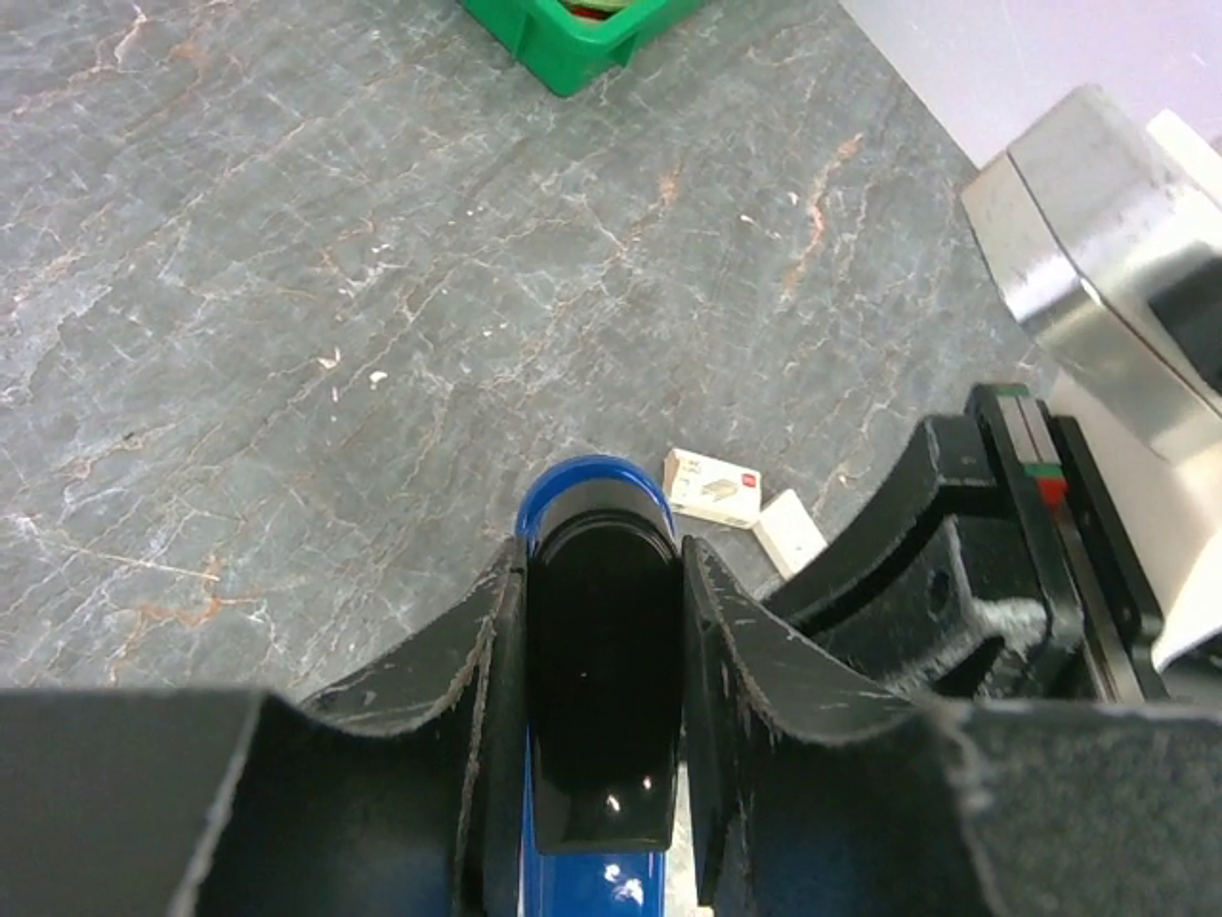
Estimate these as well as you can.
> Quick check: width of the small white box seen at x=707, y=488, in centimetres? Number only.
3.3
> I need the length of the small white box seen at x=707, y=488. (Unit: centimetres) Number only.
5.5
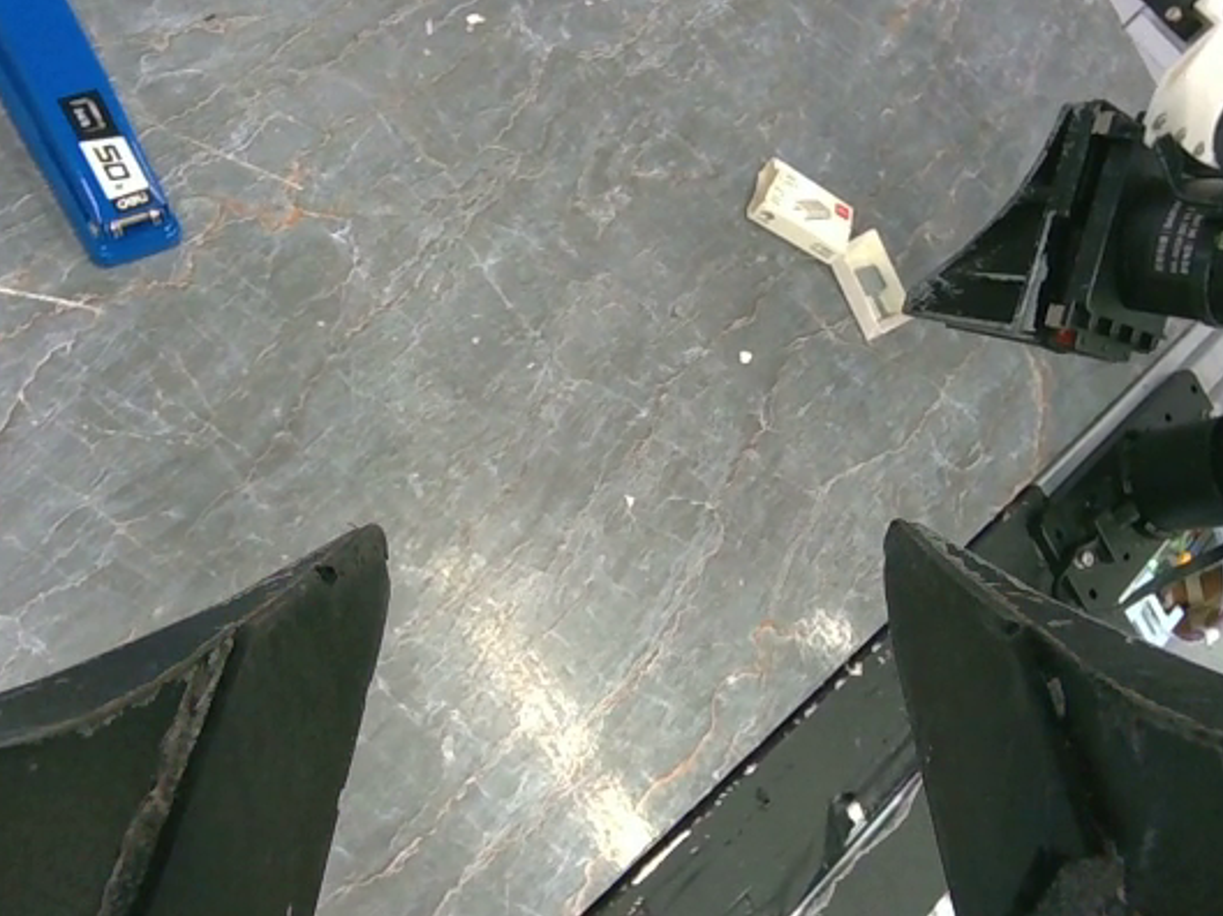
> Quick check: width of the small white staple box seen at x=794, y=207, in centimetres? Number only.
3.3
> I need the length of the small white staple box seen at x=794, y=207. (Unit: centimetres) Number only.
5.6
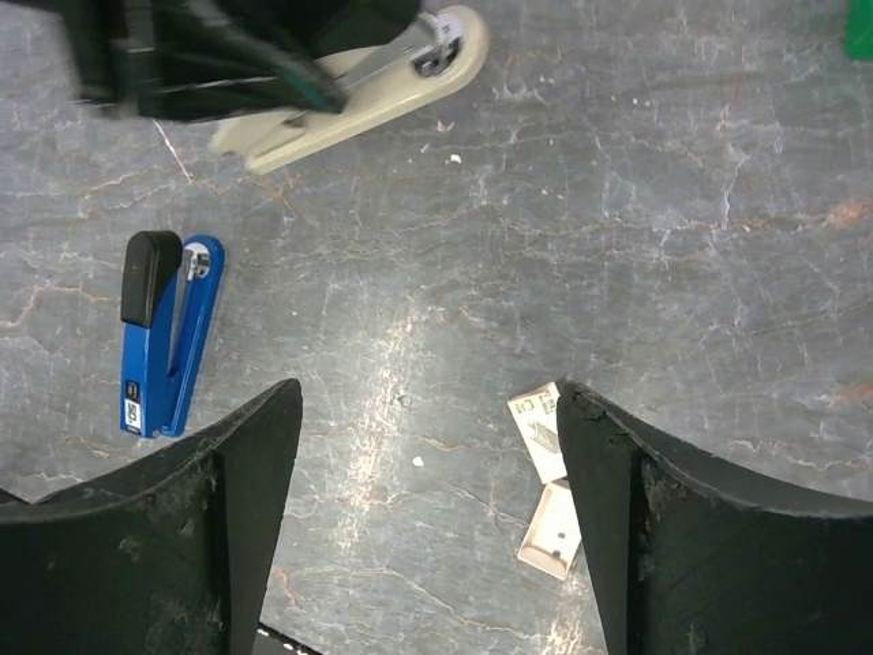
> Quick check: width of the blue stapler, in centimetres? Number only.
5.4
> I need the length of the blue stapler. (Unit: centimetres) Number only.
14.2
